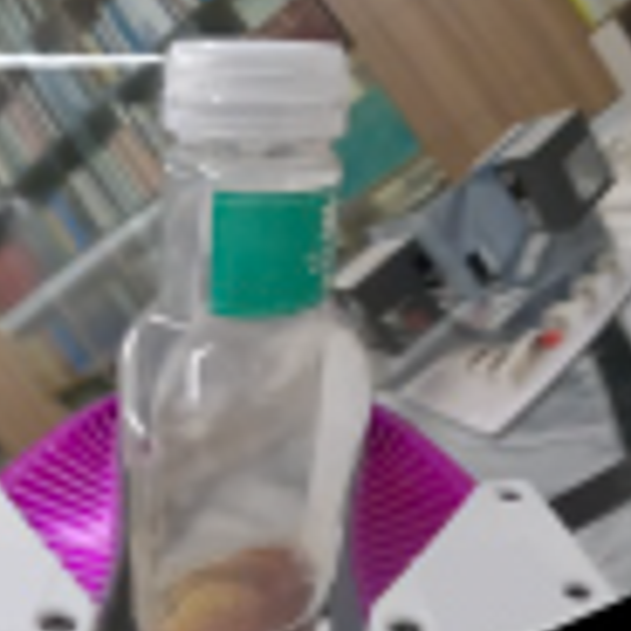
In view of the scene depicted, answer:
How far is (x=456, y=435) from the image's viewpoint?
0.621m

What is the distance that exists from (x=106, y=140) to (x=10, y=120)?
1.875ft

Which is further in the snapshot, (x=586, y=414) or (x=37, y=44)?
(x=37, y=44)

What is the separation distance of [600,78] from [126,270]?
2.123 m

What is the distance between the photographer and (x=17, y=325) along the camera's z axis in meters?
2.910

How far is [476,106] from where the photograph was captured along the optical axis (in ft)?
6.646

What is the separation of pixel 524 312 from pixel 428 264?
0.405 feet

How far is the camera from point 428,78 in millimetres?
2025

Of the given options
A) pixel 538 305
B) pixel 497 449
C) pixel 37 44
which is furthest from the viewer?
pixel 37 44

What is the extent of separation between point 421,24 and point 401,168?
0.537 meters

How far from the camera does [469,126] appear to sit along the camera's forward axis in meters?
2.061

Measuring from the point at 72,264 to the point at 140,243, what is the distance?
1.362ft

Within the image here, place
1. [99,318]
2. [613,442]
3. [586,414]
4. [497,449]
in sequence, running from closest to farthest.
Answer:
[613,442] < [586,414] < [497,449] < [99,318]

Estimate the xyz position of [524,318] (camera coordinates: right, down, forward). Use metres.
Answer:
(0.228, 0.013, 0.632)

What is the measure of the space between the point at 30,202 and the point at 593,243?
8.586ft

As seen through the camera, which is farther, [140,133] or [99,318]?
[99,318]

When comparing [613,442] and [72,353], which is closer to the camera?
[613,442]

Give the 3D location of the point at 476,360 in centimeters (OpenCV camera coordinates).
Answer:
(19.5, 6.1, 71.4)

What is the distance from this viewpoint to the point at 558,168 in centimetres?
55.3

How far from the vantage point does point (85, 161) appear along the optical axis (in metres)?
2.459

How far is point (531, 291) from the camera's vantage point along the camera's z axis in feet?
2.017

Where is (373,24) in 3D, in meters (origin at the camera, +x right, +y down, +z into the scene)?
(0.233, -1.037, 1.987)

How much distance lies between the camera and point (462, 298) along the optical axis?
2.174ft
